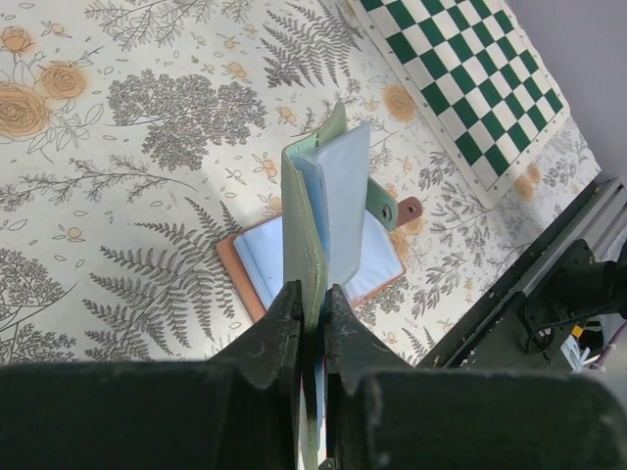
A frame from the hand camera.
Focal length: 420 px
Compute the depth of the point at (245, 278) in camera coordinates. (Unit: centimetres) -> 33.1 centimetres.
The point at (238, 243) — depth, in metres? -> 0.330 metres.
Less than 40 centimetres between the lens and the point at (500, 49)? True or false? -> False.
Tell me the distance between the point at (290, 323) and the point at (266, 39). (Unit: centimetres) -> 37.7 centimetres.
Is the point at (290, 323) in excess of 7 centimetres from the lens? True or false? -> True.
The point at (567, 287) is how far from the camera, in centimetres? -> 50.8 centimetres.
